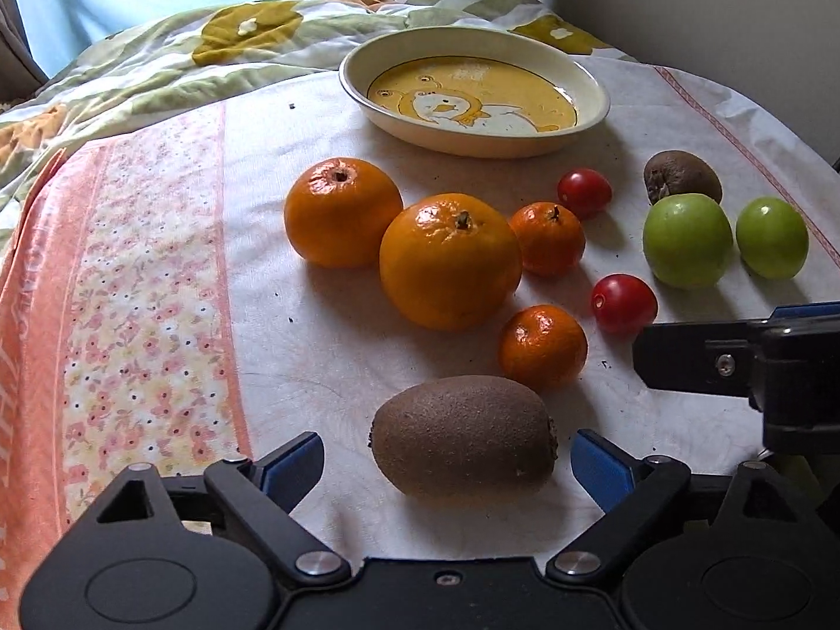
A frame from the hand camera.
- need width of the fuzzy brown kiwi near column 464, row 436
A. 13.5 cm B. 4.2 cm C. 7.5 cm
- B
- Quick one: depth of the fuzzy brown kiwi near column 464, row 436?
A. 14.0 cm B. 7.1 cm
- A
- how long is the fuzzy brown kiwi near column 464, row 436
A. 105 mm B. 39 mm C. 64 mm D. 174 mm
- C
